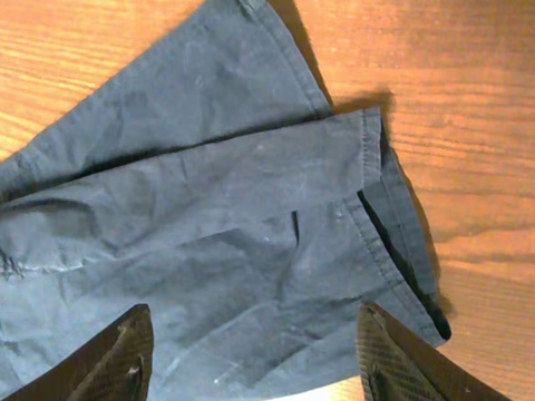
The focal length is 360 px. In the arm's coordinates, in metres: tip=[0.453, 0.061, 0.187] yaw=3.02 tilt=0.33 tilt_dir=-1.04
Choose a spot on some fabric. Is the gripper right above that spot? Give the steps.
Fabric: pixel (196, 201)
Going straight down, the gripper lands at: (304, 203)
Gap right in the picture ≈ -0.084 m
Gap up in the picture ≈ 0.000 m
Picture right, in the arm's axes = (cos(yaw), sin(yaw)) = (cos(3.02), sin(3.02)) = (-0.993, 0.121)
Picture up, in the arm's axes = (-sin(yaw), cos(yaw)) = (-0.121, -0.993)
Move = gap right · picture right + gap up · picture up = -0.084 · (-0.993, 0.121) + 0.000 · (-0.121, -0.993) = (0.083, -0.010) m
Goal = tip + move = (0.453, 0.061) + (0.083, -0.010) = (0.536, 0.051) m
Distance to move = √(0.083² + (-0.010)²) = 0.084 m
Lined up (within 0.02 m)? 0.084 ≥ 0.02, so no
